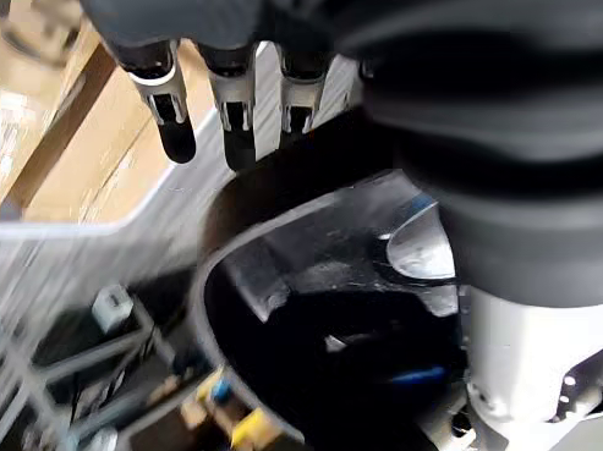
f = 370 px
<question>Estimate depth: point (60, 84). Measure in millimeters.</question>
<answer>341 mm</answer>
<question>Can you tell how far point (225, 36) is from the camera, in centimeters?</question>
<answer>8.6 cm</answer>
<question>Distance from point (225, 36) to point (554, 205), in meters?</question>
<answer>0.075 m</answer>
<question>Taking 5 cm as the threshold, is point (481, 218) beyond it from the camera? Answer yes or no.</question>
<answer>Yes</answer>
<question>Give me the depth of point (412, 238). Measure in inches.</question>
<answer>11.0 in</answer>
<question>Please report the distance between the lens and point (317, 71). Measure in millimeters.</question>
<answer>125 mm</answer>
